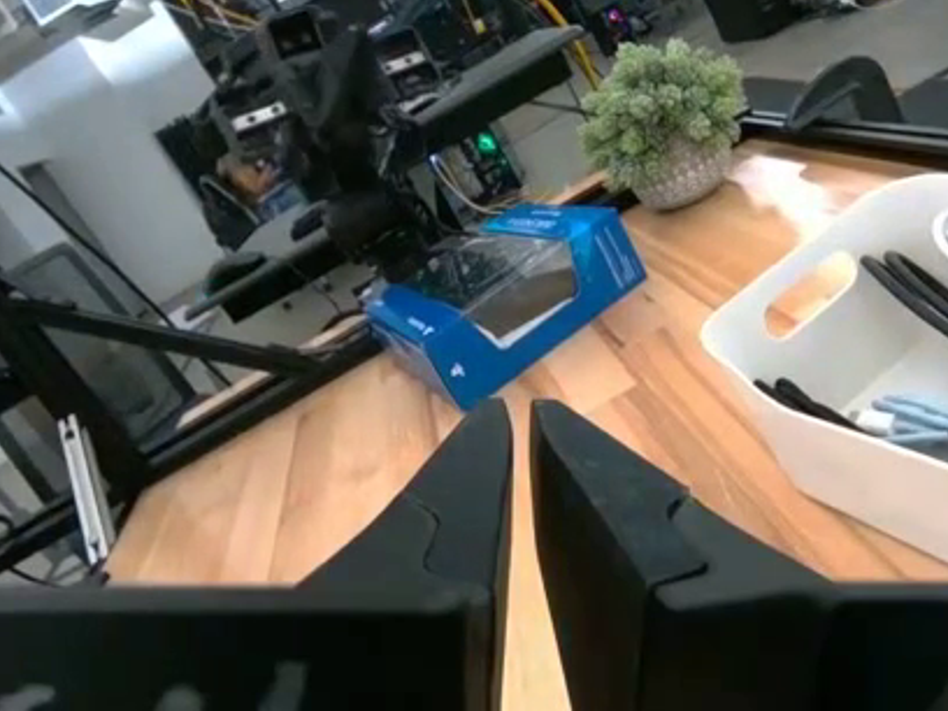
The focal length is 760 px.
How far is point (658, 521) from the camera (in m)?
0.070
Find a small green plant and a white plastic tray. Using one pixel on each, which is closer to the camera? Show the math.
Small green plant: at (670, 96), depth: about 61.2 cm
White plastic tray: at (860, 354), depth: about 35.2 cm
Depths: 35.2 < 61.2
Closer: white plastic tray
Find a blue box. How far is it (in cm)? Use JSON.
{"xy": [514, 284], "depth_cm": 56.7}
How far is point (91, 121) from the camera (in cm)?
486.2
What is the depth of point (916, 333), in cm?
35.9
